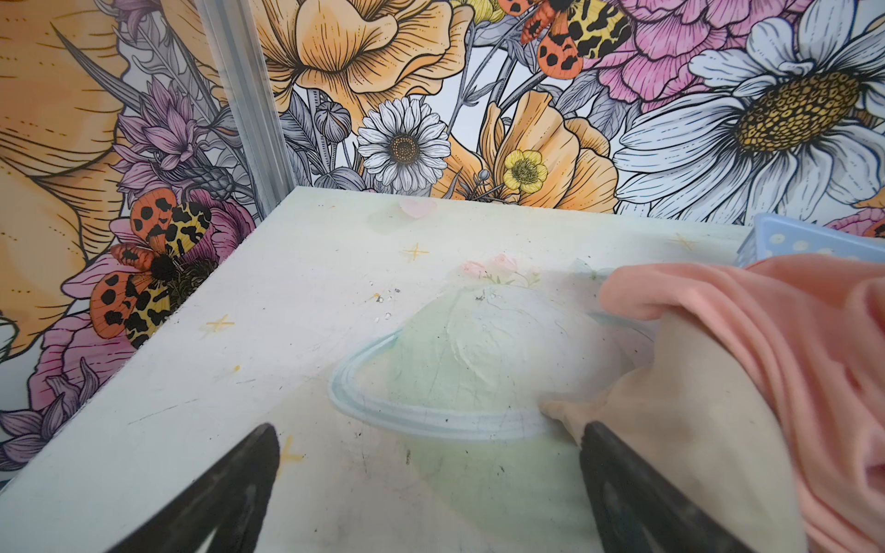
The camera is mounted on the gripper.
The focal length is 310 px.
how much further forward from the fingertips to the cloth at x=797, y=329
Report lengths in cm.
5.6 centimeters
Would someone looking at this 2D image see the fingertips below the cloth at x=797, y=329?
Yes
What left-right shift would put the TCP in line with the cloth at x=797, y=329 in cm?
Right 17.6 centimeters
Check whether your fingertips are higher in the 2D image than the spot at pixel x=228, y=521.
Yes
